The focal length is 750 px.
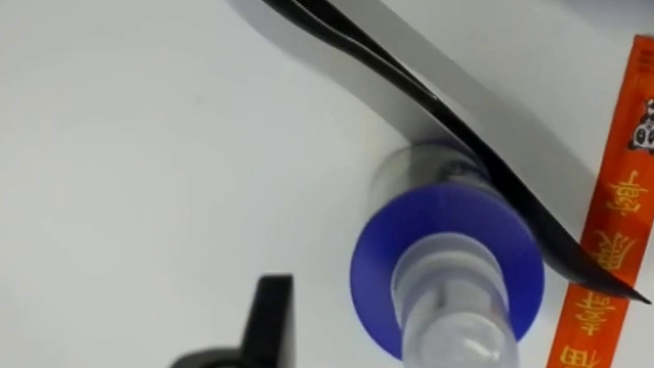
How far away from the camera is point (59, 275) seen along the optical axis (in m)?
0.357

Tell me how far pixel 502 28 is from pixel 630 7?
0.177 feet

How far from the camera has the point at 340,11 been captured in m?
0.325

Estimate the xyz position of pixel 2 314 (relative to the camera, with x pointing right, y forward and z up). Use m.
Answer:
(-0.155, 0.363, -0.063)

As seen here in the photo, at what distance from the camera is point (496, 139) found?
1.081 ft

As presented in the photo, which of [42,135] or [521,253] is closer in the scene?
[521,253]

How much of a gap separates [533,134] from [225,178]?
139 mm

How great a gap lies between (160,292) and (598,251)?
202mm

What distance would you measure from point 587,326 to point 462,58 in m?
0.134

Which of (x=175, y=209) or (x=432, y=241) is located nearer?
(x=432, y=241)

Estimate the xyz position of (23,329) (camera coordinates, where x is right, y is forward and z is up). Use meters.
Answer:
(-0.145, 0.362, -0.070)

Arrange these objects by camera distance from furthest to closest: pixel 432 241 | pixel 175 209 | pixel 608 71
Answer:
pixel 175 209
pixel 608 71
pixel 432 241

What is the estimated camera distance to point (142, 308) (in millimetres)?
355

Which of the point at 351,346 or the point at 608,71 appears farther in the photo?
the point at 351,346

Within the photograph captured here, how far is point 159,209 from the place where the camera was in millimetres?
347

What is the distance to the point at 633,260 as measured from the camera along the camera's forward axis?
33.1 centimetres

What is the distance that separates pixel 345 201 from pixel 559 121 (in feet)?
0.329

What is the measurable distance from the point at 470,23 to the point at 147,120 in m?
0.149

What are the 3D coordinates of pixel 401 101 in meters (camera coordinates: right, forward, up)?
(0.033, 0.330, 0.036)

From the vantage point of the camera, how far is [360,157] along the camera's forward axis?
0.335m

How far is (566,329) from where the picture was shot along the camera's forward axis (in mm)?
336

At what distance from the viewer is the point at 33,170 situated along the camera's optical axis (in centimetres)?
35.1

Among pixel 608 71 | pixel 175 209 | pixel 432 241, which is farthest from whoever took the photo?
pixel 175 209
